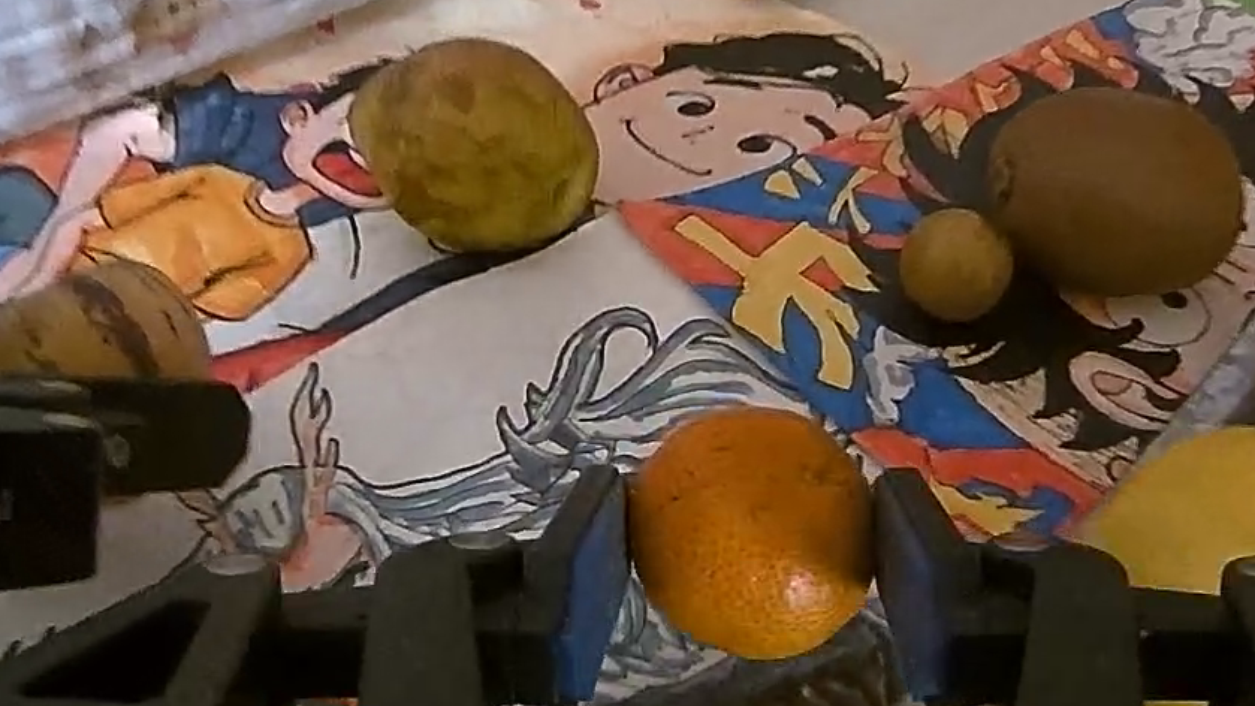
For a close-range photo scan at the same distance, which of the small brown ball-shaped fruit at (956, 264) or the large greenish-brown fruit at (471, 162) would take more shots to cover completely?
the large greenish-brown fruit
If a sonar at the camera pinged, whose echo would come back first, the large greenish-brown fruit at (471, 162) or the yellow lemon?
the yellow lemon
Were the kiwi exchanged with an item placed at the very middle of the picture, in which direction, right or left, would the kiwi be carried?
left
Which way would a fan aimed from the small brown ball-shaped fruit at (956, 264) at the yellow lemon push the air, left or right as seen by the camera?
right
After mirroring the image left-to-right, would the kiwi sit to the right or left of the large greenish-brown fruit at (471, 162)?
left
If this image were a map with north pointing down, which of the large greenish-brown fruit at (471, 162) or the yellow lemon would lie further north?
the yellow lemon
